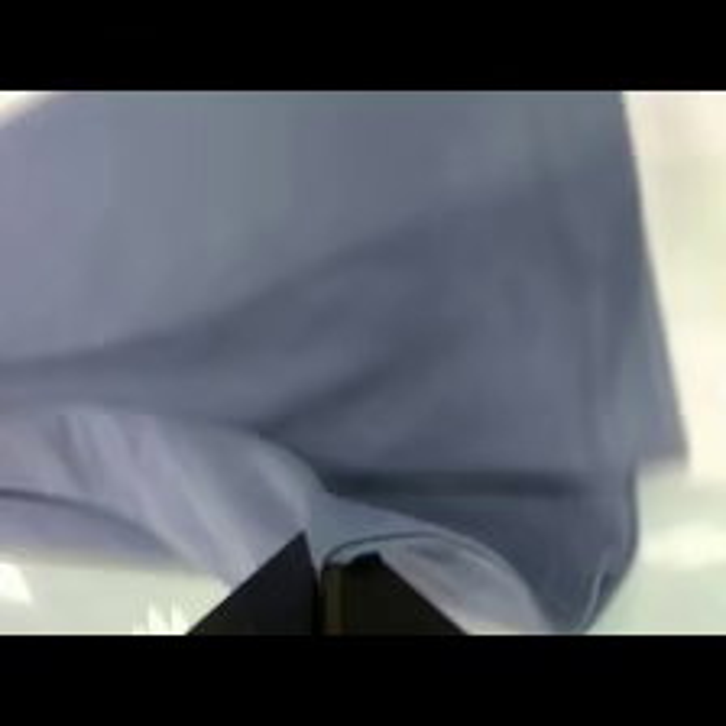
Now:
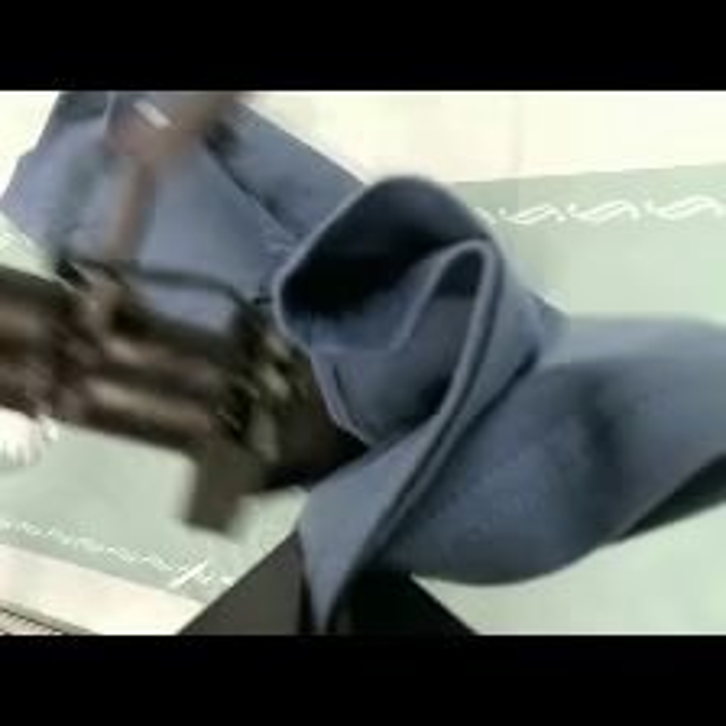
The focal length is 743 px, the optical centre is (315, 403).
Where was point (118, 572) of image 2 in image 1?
out of view
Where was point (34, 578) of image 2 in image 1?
out of view
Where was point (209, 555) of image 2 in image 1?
out of view
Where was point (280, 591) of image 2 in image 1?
on the gripper
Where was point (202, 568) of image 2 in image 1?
out of view
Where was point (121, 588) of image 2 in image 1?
out of view
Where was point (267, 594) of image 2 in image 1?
on the gripper
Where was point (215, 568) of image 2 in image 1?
out of view
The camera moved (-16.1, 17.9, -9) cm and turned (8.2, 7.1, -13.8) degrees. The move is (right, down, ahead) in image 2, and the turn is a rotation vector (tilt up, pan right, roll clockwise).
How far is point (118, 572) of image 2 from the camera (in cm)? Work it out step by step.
Same point in image 1: out of view, so can't triangulate
Estimated depth ≈ 56.3 cm
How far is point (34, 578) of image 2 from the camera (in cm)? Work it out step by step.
Same point in image 1: out of view, so can't triangulate
Estimated depth ≈ 61.5 cm
